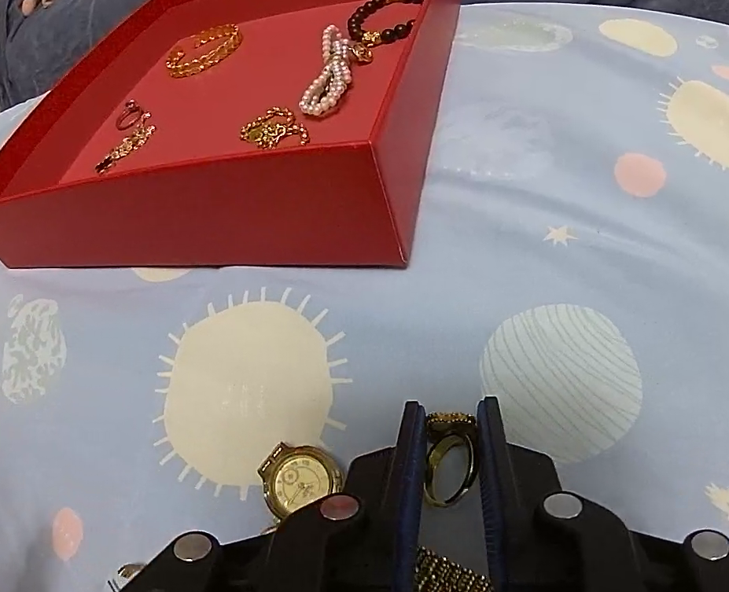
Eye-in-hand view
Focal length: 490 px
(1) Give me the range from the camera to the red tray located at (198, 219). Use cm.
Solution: 15.2 centimeters.
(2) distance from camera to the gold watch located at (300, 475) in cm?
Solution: 12.5 centimeters.
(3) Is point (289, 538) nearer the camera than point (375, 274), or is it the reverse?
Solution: Point (289, 538).
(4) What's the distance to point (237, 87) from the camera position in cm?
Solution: 25.9 centimeters.
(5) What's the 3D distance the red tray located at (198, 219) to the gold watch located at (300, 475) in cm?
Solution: 8.6 centimeters.
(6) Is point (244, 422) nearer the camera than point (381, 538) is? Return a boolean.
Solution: False
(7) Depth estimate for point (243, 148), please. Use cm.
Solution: 21.9 centimeters.
